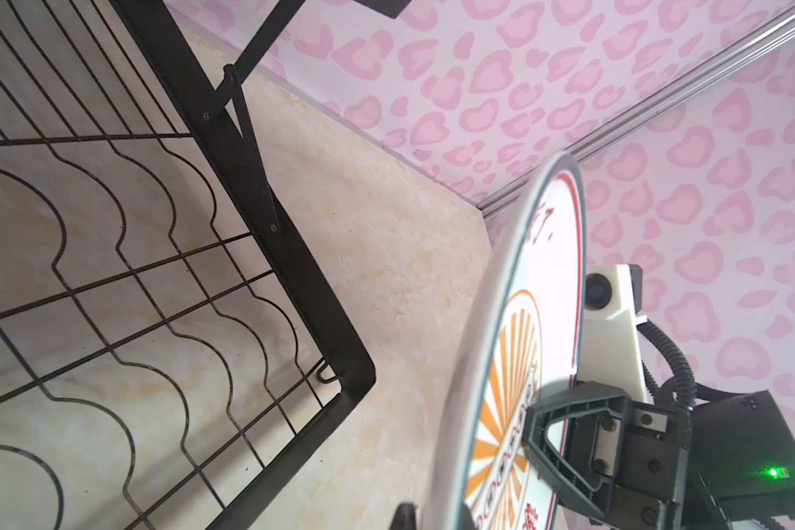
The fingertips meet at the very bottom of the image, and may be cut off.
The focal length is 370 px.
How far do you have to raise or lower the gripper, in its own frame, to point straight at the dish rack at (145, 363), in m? Down by 0.051 m.
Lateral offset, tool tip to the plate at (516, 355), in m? Right by 0.036 m.
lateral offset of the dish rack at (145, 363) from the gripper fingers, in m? Left by 0.193 m.
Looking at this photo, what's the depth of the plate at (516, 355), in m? ~0.152 m.
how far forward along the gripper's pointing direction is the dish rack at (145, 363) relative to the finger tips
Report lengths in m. ~0.146 m.
